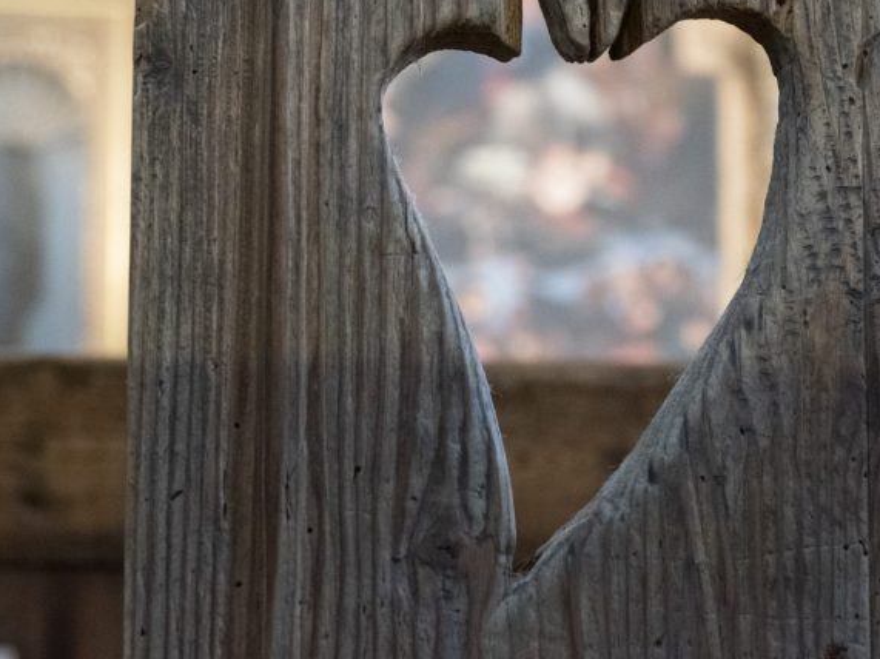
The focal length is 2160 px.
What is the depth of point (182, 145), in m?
0.205
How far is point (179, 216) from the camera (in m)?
0.205
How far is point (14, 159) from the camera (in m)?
0.495
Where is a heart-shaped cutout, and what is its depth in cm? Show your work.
Location: (586, 225)
Endpoints: (526, 562), (609, 59)
Size in pixels = sqrt((609 - 526)**2 + (562 - 59)**2) = 510 px
True size ~ 12.0 cm
Depth = focal length * true size / size in pixels = 2160 * 12.0 / 510 = 50.8 cm
